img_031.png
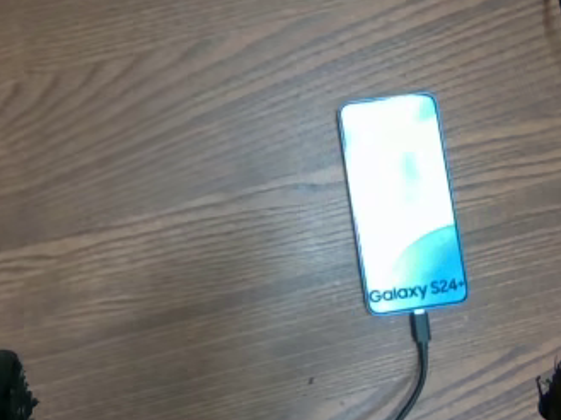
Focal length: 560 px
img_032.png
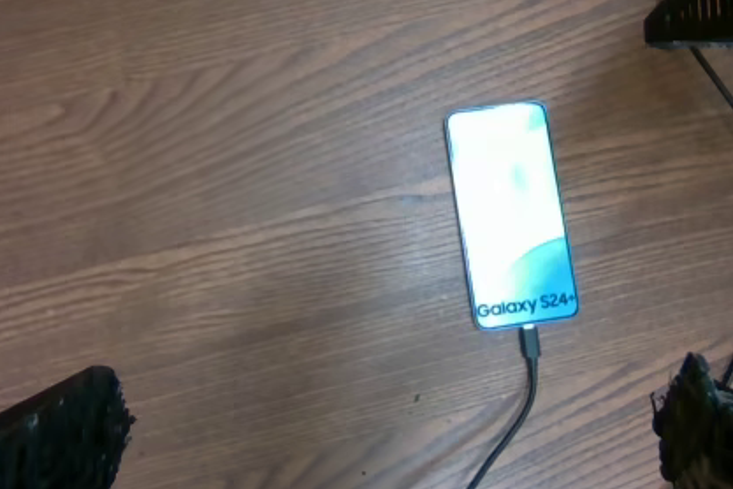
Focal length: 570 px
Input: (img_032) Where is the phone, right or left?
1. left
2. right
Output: 2
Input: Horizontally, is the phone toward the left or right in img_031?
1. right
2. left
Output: 1
